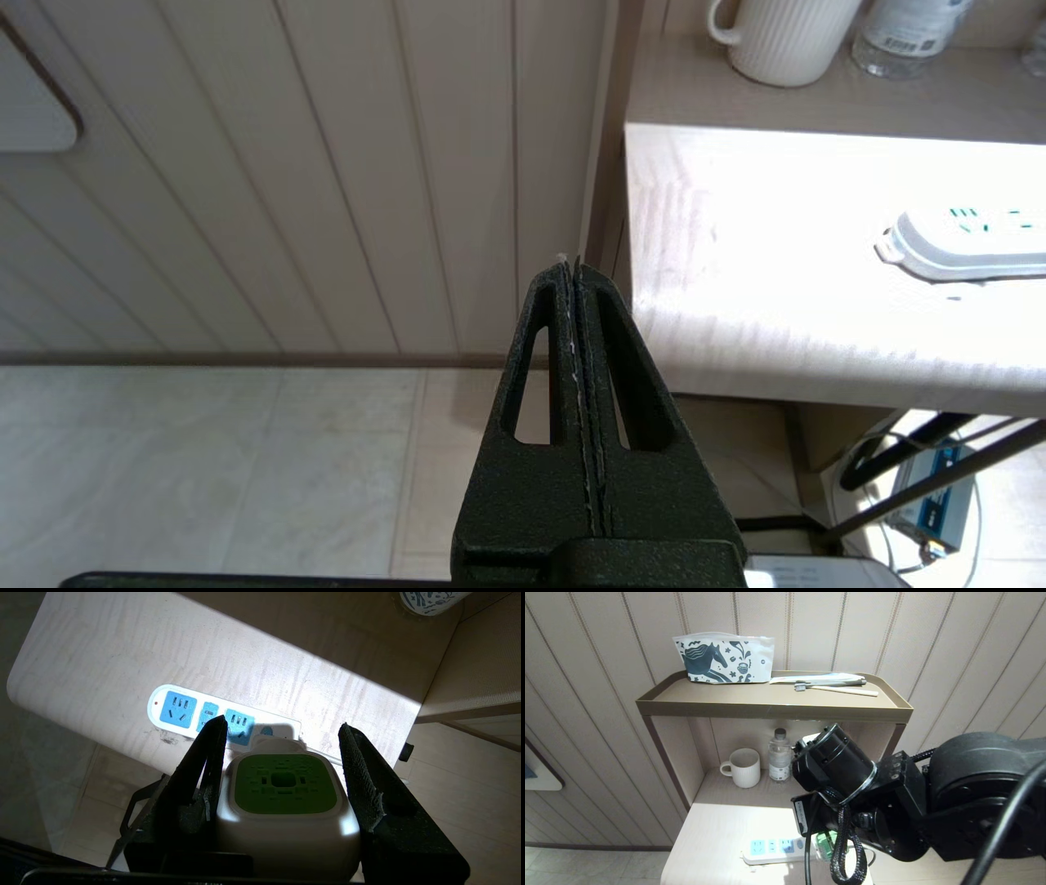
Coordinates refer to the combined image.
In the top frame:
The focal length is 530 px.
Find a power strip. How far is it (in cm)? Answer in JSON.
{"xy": [965, 245], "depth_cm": 31.4}
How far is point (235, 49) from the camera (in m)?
0.598
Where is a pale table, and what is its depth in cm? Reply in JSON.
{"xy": [735, 327], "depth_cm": 32.3}
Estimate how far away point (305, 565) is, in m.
0.911
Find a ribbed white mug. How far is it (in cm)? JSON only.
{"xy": [785, 40], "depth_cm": 43.8}
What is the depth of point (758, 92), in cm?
46.6
